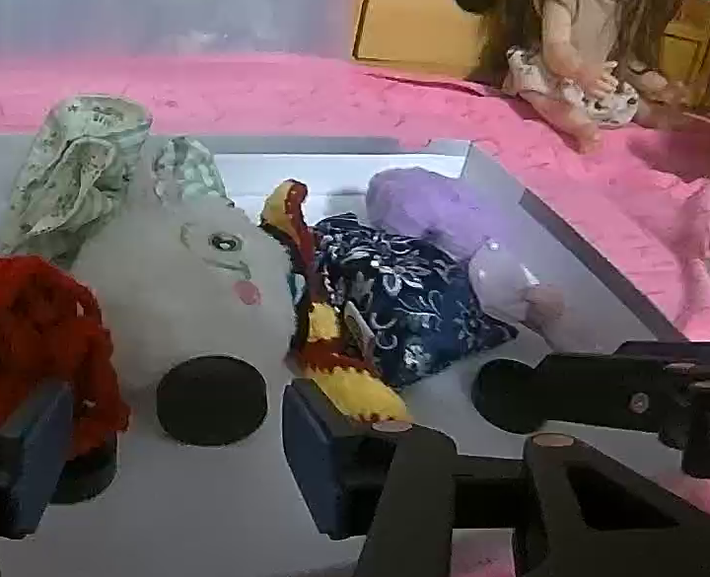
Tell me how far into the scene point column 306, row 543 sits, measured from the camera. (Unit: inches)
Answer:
The z-distance from the camera to point column 306, row 543 is 8.1 in.
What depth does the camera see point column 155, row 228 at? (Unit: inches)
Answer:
The range from the camera to point column 155, row 228 is 9.6 in.
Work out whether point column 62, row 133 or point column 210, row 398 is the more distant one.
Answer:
As for point column 62, row 133 and point column 210, row 398, the farther away is point column 62, row 133.
